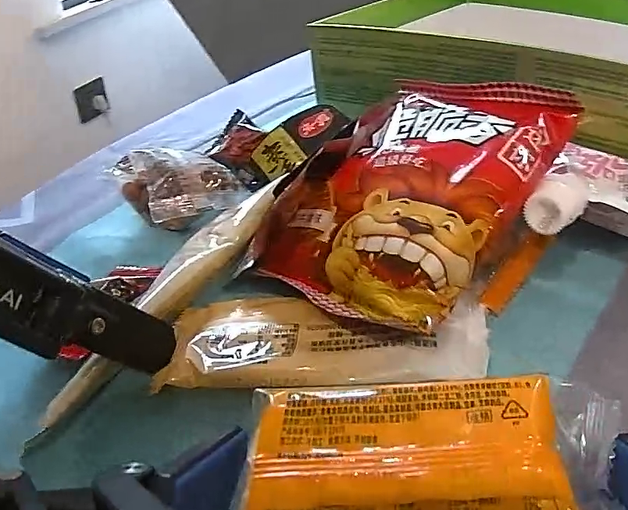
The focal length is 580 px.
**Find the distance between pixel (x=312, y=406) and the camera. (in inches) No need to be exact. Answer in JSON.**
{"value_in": 5}

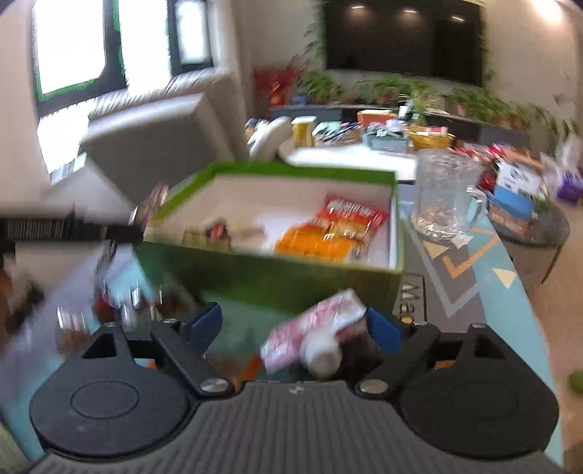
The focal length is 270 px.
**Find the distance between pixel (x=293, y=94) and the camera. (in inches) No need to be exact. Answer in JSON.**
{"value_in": 92}

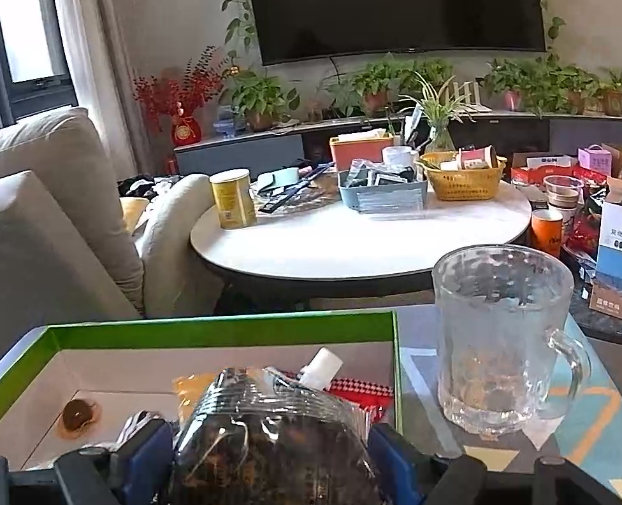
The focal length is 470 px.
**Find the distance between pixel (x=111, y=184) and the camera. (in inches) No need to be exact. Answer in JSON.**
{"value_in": 28}

